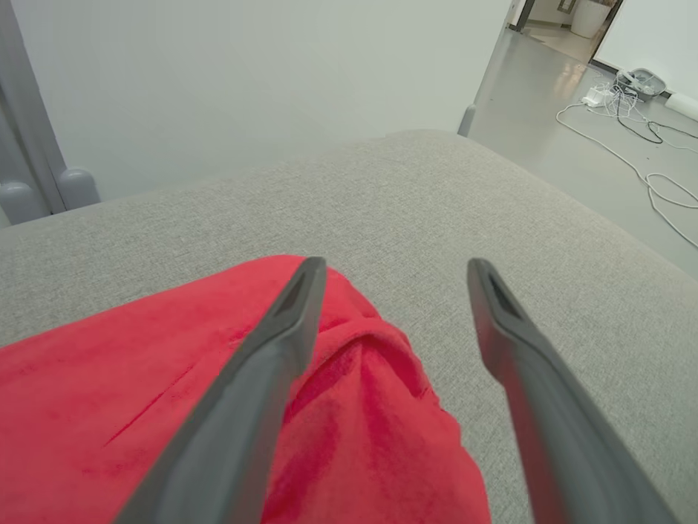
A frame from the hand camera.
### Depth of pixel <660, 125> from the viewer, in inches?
84.8 in.

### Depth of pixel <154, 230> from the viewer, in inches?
11.2 in.

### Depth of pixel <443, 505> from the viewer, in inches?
5.1 in.

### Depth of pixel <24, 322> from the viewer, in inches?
8.4 in.

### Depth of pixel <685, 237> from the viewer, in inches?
51.1 in.

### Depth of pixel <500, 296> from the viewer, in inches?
3.3 in.

